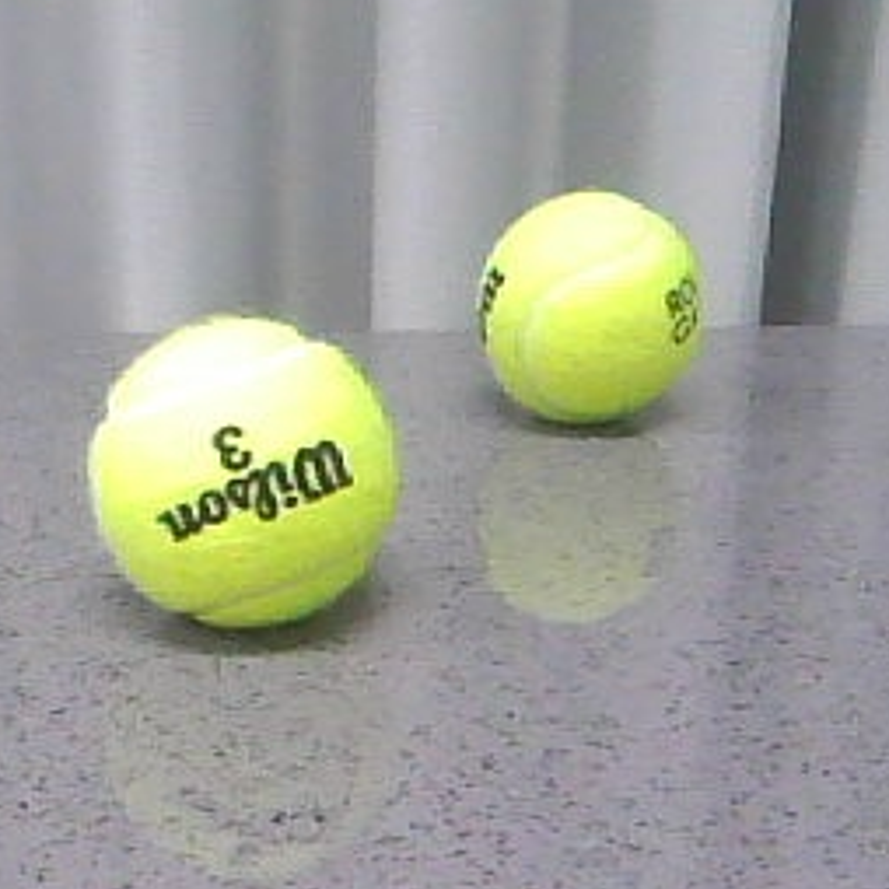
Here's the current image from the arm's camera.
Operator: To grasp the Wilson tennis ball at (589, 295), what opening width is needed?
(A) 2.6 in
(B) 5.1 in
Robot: (A)
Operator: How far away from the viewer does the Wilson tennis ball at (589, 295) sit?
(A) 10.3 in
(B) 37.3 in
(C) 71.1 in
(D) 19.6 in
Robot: (D)
